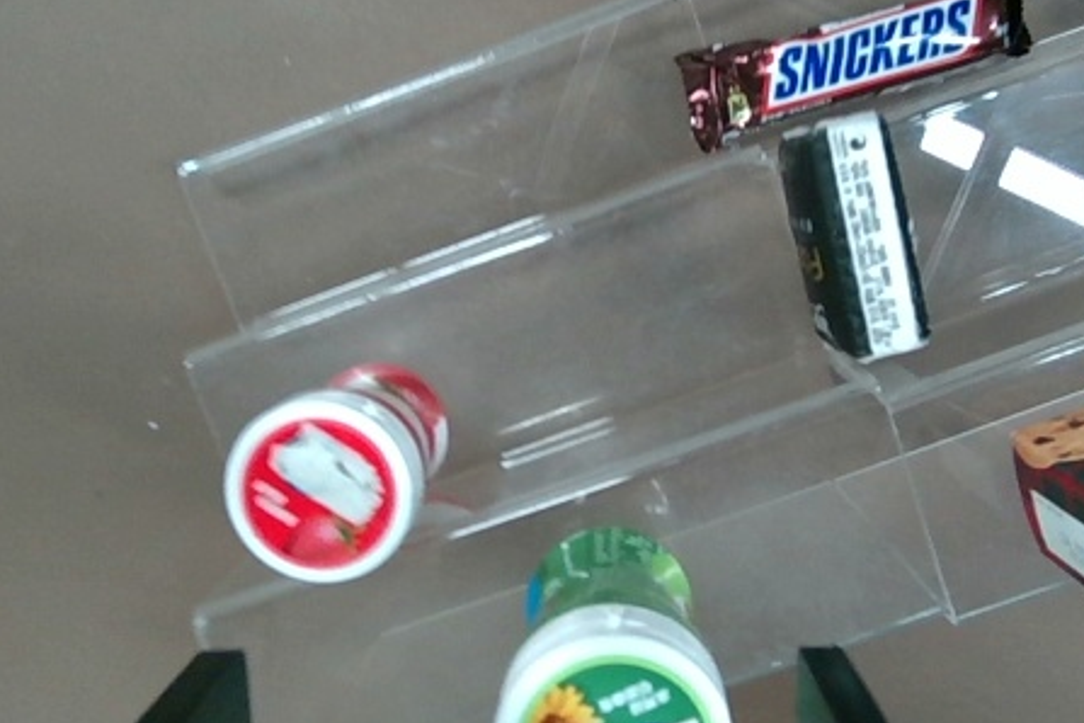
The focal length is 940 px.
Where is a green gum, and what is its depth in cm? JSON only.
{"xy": [614, 714], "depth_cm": 21.0}
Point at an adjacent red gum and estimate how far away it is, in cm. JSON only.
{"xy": [338, 471], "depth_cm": 26.8}
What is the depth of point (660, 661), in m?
0.21
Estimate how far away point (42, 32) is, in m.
0.42
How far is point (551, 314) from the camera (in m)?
0.43
